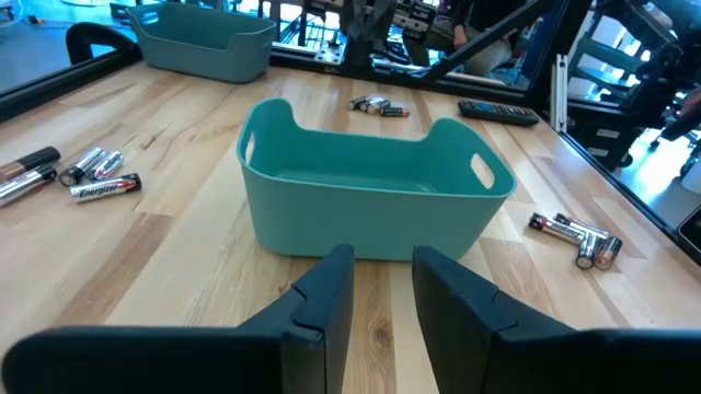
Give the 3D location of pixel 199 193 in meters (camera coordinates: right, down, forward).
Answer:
(-0.134, -0.008, 0.309)

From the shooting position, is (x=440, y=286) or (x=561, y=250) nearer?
(x=440, y=286)

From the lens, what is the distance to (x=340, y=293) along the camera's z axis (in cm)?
7.3

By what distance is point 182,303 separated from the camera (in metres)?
0.22

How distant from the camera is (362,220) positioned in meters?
0.23

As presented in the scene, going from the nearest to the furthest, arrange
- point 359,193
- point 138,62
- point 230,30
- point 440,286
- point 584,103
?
point 440,286
point 359,193
point 138,62
point 230,30
point 584,103

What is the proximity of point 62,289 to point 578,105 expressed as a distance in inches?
37.46

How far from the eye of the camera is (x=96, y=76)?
491mm

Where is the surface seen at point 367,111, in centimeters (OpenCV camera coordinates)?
(2.2, -14.1, 54.4)

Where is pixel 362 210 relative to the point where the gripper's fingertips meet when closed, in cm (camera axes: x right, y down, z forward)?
(-0.5, -1.4, 11.0)

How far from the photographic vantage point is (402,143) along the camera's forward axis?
34.2 centimetres

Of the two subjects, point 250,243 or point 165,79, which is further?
point 165,79

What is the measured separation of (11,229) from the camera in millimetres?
246

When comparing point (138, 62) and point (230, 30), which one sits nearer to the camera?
point (138, 62)

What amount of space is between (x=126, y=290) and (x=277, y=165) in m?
0.17

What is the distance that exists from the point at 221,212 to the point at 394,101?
400 mm

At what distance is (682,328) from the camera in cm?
27.2

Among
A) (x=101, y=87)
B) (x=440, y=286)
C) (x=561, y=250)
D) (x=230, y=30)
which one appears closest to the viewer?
(x=440, y=286)

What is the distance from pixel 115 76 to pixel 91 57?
124mm

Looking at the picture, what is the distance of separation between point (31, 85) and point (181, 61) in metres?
0.19

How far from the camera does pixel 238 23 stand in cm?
62.9

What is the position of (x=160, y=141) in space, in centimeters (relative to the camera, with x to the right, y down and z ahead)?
(-19.9, -6.3, 36.5)

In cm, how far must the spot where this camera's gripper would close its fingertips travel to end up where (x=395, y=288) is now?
15.7

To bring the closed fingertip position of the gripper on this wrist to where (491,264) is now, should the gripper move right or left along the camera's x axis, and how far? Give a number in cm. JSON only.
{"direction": "right", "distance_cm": 10.5}

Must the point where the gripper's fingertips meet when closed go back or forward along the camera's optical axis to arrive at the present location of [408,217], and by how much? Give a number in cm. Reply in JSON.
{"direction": "forward", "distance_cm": 11.8}

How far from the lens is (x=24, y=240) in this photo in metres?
0.24

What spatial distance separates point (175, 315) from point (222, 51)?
1.432 feet
